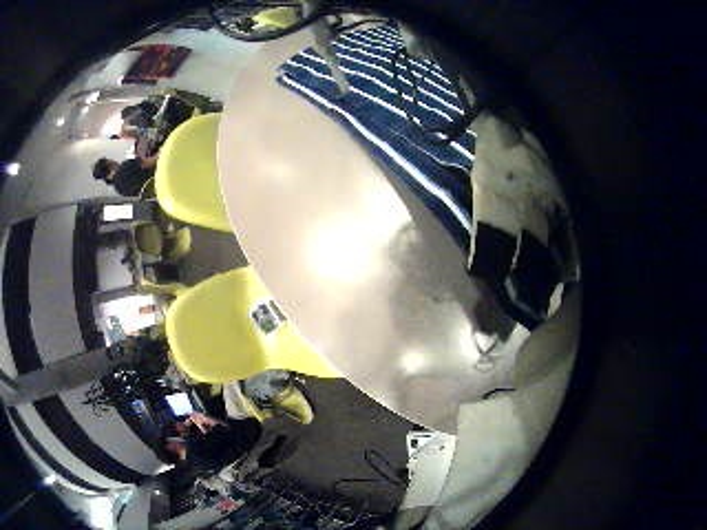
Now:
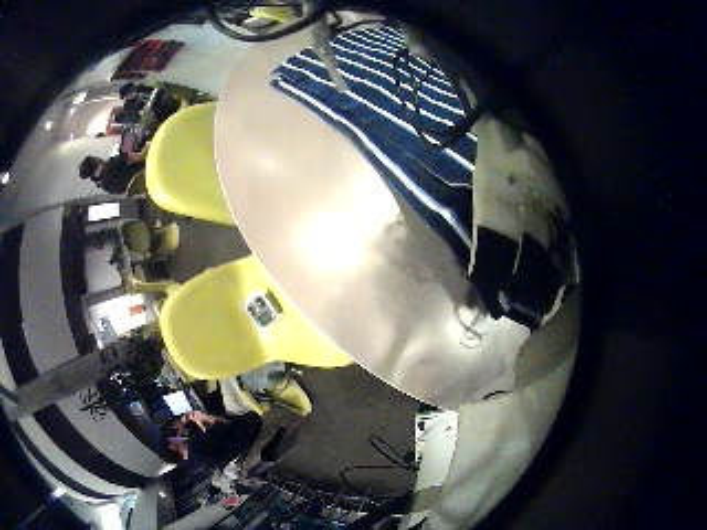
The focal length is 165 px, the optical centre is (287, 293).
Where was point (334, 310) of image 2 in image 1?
[323, 322]
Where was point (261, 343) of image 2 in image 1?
[264, 350]
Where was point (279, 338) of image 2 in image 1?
[282, 346]
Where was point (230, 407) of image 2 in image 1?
[231, 412]
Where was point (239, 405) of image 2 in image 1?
[240, 410]
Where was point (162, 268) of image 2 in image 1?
[173, 271]
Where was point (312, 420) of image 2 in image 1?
[313, 429]
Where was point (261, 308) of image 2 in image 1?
[265, 314]
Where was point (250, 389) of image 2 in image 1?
[253, 395]
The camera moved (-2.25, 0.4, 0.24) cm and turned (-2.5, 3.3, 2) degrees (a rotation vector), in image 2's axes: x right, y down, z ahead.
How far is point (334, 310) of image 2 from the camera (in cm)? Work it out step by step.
Match in image 1: (323, 322)
Lens distortion: small
Without the rotation = (323, 322) rotated by (2.5, -3.3, -2) degrees = (314, 313)
Parallax in x = 314 - 334 = -20 px
Pixels from centre = 314 - 287 = 27 px
Depth = (focal length · move right - pixels from centre · move ahead) / parallax = (165 · (-2.25) - 27 · 0.24) / (-20) = (-371.25 - 6.48) / (-20) = -377.73 / (-20) = 18.9 cm
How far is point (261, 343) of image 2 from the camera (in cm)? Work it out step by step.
Match in image 1: (264, 350)
Lens distortion: small
Without the rotation = (264, 350) rotated by (2.5, -3.3, -2) degrees = (256, 343)
Parallax in x = 256 - 261 = -5 px, too small to triangulate
Depth ≈ 75.9 cm
